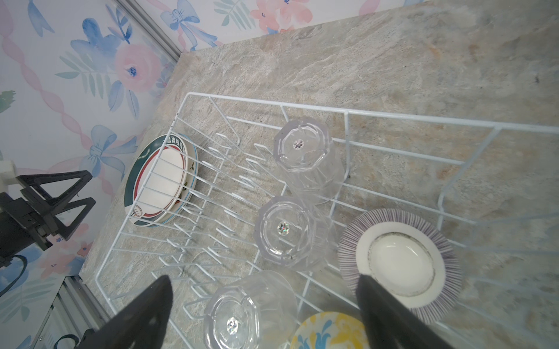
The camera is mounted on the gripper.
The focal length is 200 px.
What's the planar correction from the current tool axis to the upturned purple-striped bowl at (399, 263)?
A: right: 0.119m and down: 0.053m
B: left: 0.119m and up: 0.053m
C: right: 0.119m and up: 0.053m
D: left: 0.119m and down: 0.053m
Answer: A
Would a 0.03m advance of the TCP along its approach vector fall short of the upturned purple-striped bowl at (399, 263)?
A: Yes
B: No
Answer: A
